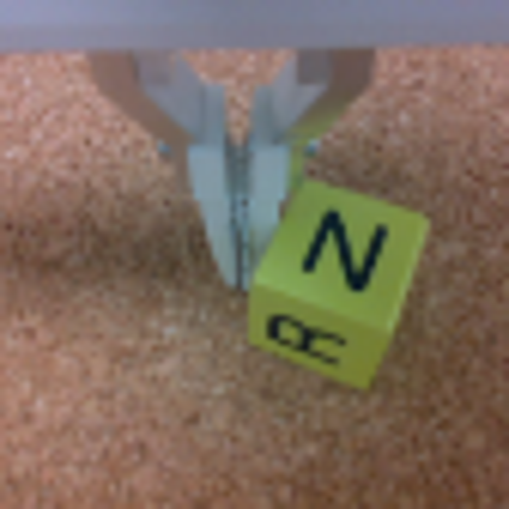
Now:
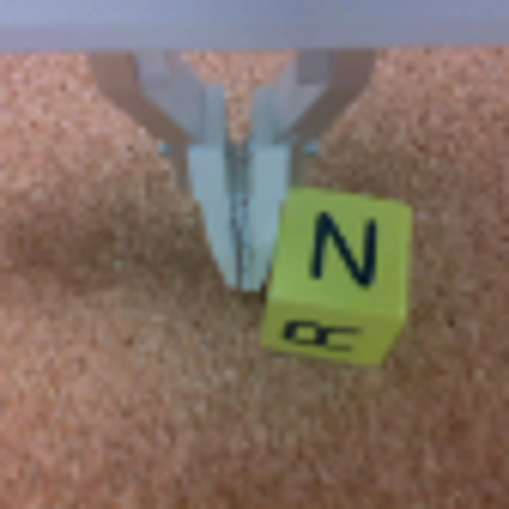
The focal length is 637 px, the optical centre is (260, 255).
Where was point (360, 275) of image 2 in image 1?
moved
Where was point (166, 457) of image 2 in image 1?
out of view
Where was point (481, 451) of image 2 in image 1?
out of view
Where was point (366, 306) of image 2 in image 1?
moved
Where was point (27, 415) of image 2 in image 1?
out of view
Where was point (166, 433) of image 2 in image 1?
out of view
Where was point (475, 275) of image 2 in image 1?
out of view
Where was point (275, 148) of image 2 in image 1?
moved
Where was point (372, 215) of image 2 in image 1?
moved
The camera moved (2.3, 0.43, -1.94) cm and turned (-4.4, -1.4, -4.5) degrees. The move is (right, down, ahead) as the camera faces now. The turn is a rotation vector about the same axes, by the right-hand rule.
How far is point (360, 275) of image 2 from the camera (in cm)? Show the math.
Same point in image 1: it moved, so can't triangulate
Depth ≈ 15.6 cm
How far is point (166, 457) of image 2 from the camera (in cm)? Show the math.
Same point in image 1: out of view, so can't triangulate
Depth ≈ 16.9 cm
